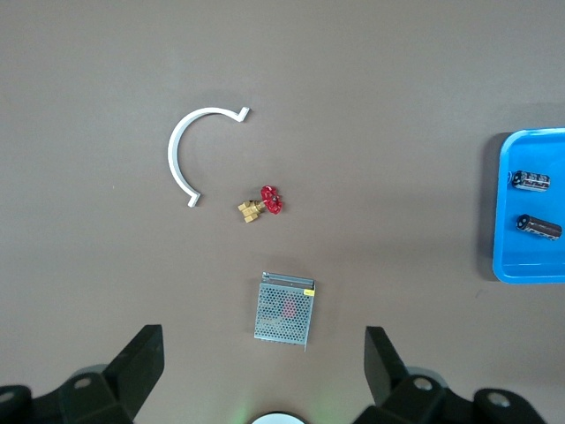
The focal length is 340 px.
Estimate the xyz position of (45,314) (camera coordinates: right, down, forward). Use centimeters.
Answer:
(-48.7, 19.9, 68.8)

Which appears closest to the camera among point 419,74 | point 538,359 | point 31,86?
point 419,74

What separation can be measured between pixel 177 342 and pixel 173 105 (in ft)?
1.496

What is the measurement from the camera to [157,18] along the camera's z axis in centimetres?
57.3

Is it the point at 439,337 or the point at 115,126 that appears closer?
the point at 115,126

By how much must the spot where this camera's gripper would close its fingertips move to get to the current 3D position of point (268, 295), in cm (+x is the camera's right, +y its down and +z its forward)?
(-2.0, 8.1, 45.3)

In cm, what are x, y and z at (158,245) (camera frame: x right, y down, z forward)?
(-24.1, 5.6, 64.9)

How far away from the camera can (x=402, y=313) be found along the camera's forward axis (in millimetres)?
647

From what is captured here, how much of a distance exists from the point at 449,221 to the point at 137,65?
2.016 ft

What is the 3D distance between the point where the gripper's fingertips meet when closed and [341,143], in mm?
482

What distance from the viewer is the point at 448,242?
0.617 meters

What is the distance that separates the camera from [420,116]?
1.900 feet

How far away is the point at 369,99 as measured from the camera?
1.899 ft

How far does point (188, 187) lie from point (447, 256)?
48.3 cm

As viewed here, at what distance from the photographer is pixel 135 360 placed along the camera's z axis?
0.123 m

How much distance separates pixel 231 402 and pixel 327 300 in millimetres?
299

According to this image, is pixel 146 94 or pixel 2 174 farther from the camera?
pixel 2 174

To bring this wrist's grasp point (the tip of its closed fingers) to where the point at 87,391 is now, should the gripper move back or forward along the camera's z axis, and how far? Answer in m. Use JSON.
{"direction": "back", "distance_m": 0.064}

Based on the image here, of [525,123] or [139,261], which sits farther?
[139,261]

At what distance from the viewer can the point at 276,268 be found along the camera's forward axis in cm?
64.4

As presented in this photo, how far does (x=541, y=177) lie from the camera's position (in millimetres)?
557

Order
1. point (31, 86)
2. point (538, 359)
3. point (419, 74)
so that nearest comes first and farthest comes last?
point (419, 74) < point (31, 86) < point (538, 359)

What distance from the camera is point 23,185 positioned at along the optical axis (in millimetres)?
640

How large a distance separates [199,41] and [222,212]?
0.296 metres

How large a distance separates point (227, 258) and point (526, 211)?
54.3cm

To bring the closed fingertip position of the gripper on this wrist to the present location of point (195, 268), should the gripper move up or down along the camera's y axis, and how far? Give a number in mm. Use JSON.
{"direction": "down", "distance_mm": 39}

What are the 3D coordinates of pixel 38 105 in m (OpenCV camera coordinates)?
(-0.445, -0.199, 0.611)
